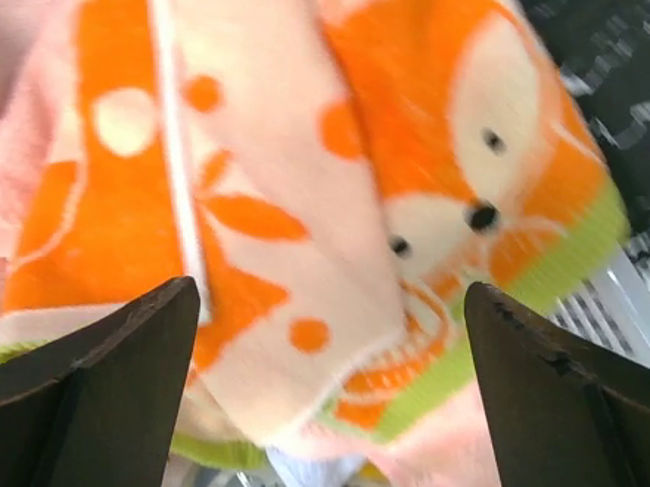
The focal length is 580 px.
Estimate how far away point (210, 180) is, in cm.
22.9
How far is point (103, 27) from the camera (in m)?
0.235
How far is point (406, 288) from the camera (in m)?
0.255
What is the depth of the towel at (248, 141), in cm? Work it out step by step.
Physical size ≈ 24.9 cm
Edge pixels: (41, 31), (553, 303)
Size in pixels = √((553 − 41)² + (303 − 31)²) = 580 px
Distance from the camera = focal length × physical size / size in pixels = 580 × 24.9 / 580 = 24.9 cm
